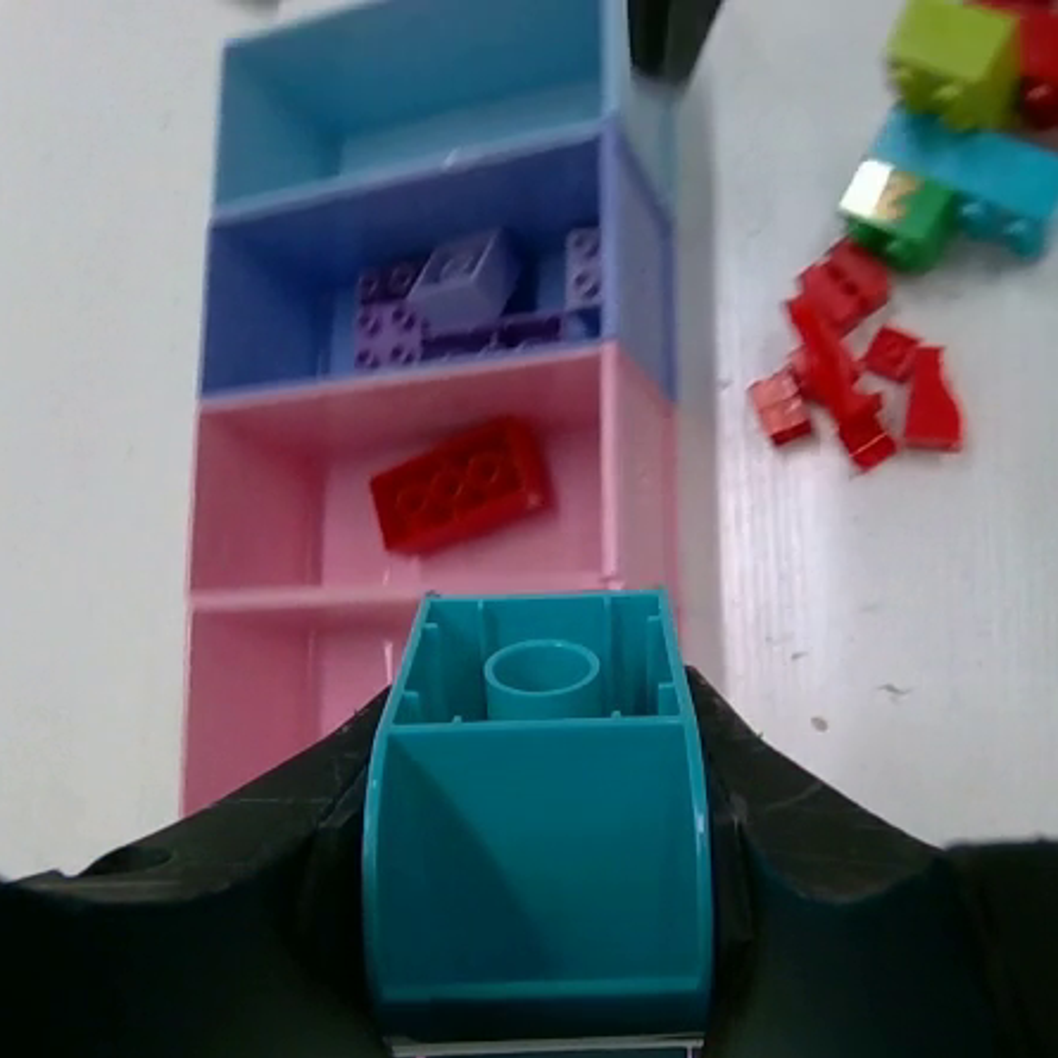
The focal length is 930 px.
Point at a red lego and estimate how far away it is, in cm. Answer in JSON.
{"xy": [479, 481], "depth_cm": 35.5}
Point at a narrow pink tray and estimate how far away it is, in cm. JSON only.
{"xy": [305, 605], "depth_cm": 32.1}
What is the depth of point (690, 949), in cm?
8.6
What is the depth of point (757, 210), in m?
0.353
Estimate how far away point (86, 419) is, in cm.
46.4
